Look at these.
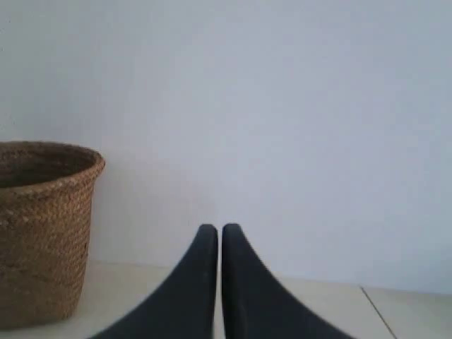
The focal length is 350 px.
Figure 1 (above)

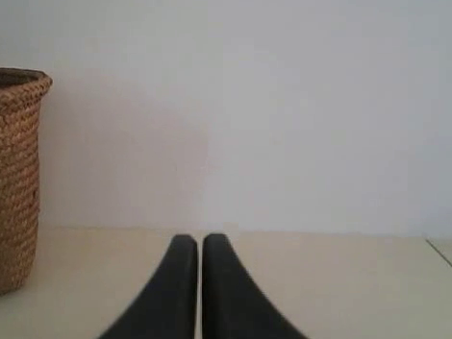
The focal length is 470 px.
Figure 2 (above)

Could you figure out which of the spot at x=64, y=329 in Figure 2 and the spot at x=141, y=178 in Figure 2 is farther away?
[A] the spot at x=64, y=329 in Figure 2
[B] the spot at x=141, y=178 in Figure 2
B
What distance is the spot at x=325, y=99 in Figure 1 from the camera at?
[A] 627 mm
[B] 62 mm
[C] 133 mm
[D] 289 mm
A
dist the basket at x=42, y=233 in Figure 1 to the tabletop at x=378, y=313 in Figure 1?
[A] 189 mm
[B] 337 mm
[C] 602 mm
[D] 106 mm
C
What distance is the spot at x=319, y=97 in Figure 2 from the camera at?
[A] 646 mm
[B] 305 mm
A
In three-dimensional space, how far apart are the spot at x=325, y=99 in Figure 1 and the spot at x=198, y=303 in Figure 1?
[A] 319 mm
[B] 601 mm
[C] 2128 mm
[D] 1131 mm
B
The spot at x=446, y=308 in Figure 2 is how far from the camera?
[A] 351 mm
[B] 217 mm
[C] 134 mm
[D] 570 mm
D
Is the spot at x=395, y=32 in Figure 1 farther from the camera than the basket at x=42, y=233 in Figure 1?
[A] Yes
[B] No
A
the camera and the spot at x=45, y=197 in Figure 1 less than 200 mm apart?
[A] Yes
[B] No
B
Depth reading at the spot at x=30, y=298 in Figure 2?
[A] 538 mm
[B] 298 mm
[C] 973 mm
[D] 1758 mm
A
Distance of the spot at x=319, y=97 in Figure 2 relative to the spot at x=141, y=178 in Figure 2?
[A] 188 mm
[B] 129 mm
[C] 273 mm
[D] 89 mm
C
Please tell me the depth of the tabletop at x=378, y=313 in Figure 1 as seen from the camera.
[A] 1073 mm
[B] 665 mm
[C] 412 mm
B
